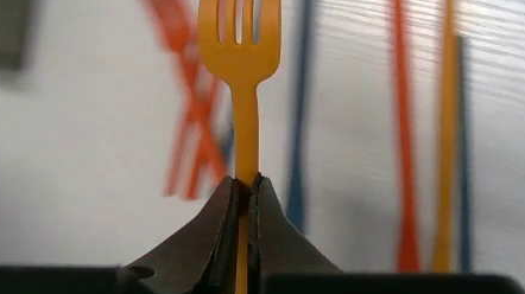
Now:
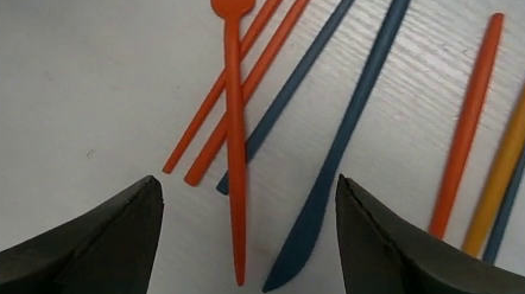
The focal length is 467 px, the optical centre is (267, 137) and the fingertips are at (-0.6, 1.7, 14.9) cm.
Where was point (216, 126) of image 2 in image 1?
[194, 152]
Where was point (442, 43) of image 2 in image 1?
[355, 9]
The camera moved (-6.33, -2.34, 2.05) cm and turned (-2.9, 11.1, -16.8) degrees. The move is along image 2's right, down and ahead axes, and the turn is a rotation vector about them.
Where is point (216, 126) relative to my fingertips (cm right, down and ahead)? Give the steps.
Match in image 1: (194, 152)
Lens distortion: small
With the camera's turn undone = (194, 152) rotated by (2.9, -11.1, 16.8) degrees = (101, 92)
Shift in x = 101 − 216 = -115 px
Pixels from centre = 101 − 267 = -166 px
Depth = (focal length × move right − pixels from centre × move ahead) / shift = (467 × (-6.33) − (-166) × 2.05) / (-115) = (-2956.11 − (-340.3)) / (-115) = -2615.81 / (-115) = 22.7 cm
Right of the camera = (x − centre x) × depth / focal length = (216 − 267) × 22.7 / 467 = -2.5 cm
Down from the camera = (y − centre y) × depth / focal length = (126 − 137) × 22.7 / 467 = -0.5 cm
From the fingertips = (right, down, depth) − fingertips = (-2.5, -0.5, 22.7) − (-0.6, 1.7, 14.9) = (-1.9, -2.2, 7.8) cm
Is that point where the fingertips would close? no
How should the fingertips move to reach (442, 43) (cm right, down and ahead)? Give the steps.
Match in image 1: (355, 9)
Lens distortion: small
With the camera's turn undone = (355, 9) rotated by (2.9, -11.1, 16.8) degrees = (301, 5)
Shift in x = 301 − 442 = -141 px
Pixels from centre = 301 − 267 = 34 px
Depth = (focal length × move right − pixels from centre × move ahead) / shift = (467 × (-6.33) − 34 × 2.05) / (-141) = (-2956.11 − 69.7) / (-141) = -3025.81 / (-141) = 21.5 cm
Right of the camera = (x − centre x) × depth / focal length = (442 − 267) × 21.5 / 467 = 8.1 cm
Down from the camera = (y − centre y) × depth / focal length = (43 − 137) × 21.5 / 467 = -4.3 cm
From the fingertips = (right, down, depth) − fingertips = (8.1, -4.3, 21.5) − (-0.6, 1.7, 14.9) = (8.7, -6.0, 6.6) cm
Is that point where the fingertips would close? no
